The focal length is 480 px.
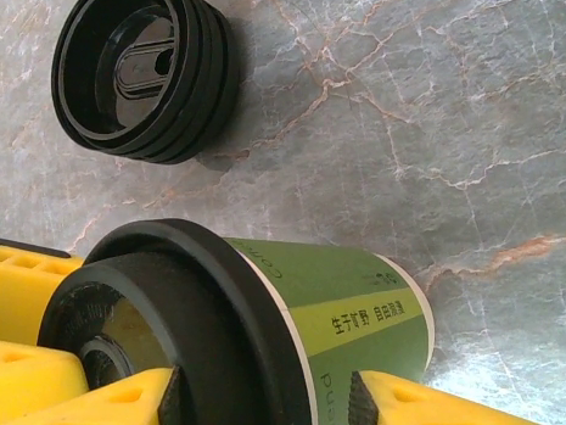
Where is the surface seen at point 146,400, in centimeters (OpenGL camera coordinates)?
(-2.2, -3.1, -7.7)

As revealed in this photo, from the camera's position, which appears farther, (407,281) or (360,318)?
(407,281)

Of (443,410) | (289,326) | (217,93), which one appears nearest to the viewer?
(443,410)

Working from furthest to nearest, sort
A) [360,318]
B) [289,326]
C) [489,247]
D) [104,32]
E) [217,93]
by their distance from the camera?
[104,32]
[217,93]
[489,247]
[360,318]
[289,326]

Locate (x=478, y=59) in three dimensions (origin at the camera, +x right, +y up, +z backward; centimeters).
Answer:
(7.1, 5.6, -17.4)

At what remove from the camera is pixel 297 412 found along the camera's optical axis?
0.300 feet

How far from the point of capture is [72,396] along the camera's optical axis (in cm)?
11.1

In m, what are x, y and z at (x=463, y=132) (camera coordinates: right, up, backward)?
(0.066, 0.030, -0.177)

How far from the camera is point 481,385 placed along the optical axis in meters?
0.172

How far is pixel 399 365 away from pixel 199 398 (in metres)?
0.075

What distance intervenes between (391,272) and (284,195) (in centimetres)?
7.6

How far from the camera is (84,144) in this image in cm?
23.0

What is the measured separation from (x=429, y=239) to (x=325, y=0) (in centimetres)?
11.7

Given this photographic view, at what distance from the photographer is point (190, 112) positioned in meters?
0.217

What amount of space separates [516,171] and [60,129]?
0.341m

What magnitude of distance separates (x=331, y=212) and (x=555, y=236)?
0.088 meters

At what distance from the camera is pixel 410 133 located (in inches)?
7.48

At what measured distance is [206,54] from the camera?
0.214 m

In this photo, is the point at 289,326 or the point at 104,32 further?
the point at 104,32

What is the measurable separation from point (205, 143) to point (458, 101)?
0.122m

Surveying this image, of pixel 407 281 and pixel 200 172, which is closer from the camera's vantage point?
pixel 407 281

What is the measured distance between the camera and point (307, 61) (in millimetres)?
222

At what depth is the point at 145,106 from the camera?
0.233 meters
